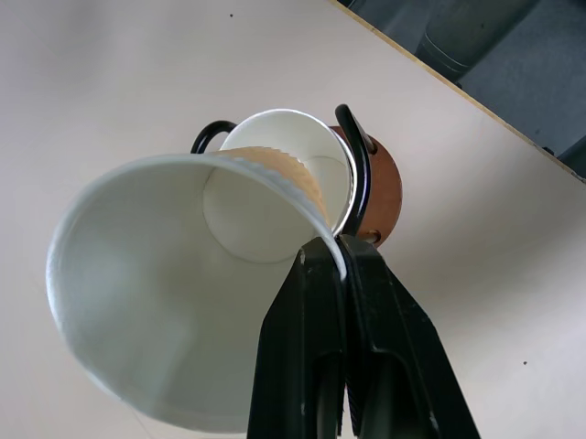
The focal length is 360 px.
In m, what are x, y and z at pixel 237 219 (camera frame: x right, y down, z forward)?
(-0.024, -0.001, 0.154)

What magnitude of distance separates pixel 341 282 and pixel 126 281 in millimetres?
66

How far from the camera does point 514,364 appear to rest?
0.830 feet

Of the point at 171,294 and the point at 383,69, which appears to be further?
the point at 383,69

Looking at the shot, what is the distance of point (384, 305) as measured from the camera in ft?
0.215

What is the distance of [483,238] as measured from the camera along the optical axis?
0.260m

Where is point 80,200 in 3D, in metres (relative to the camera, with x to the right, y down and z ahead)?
(-0.047, -0.005, 0.079)

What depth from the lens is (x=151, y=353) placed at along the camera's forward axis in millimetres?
98

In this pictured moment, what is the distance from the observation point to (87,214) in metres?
0.082

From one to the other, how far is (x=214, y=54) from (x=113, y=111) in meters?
0.121

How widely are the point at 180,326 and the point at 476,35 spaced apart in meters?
0.504

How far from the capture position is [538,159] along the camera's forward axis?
0.250 metres

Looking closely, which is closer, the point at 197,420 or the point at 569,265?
the point at 197,420

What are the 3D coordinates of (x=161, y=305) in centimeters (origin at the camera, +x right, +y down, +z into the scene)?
(-4.2, 2.7, 11.4)

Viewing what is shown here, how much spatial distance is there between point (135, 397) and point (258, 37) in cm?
30.6

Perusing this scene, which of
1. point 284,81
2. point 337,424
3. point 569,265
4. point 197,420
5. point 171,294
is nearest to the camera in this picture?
point 337,424

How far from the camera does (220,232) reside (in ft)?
0.513

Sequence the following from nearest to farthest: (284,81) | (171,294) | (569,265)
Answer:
(171,294) → (569,265) → (284,81)

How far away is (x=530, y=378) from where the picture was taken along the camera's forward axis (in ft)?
0.819

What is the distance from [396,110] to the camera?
0.917 feet

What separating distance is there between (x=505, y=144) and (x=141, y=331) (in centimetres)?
26.4

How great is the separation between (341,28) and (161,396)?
297 millimetres

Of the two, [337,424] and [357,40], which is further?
[357,40]
